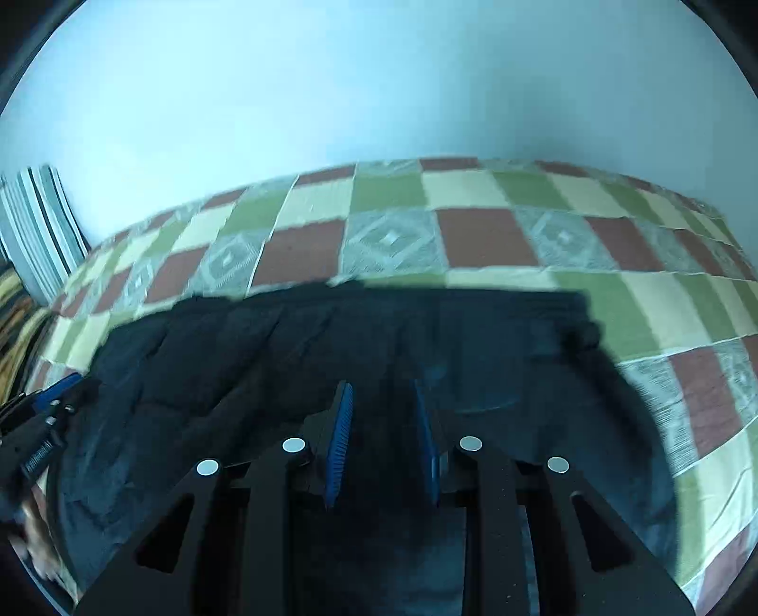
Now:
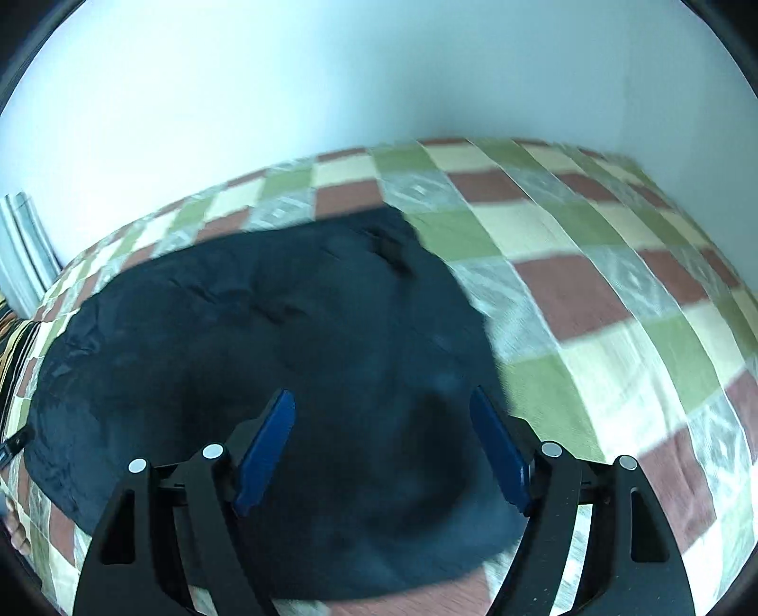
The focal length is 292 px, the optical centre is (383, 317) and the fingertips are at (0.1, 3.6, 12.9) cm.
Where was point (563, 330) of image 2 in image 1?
[703, 446]
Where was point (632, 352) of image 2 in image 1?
[737, 463]
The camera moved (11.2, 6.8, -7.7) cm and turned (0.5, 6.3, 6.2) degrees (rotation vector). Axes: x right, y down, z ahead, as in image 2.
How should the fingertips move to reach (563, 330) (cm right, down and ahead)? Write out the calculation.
Same point in image 1: (703, 446)
Lens distortion: too large to triangulate
Estimated depth ≈ 20.9 cm
Right of the camera ≈ 15.1 cm
Down from the camera ≈ 1.1 cm
From the fingertips = (right, down, depth) - fingertips = (15.1, 1.1, 20.9) - (0.1, 3.6, 12.9) = (15.0, -2.5, 8.0) cm
Between the fingers? no
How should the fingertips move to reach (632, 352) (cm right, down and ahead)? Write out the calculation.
Same point in image 1: (737, 463)
Lens distortion: too large to triangulate
Estimated depth ≈ 18.1 cm
Right of the camera ≈ 21.5 cm
Down from the camera ≈ 3.0 cm
From the fingertips = (right, down, depth) - fingertips = (21.5, 3.0, 18.1) - (0.1, 3.6, 12.9) = (21.4, -0.6, 5.2) cm
Between the fingers? no
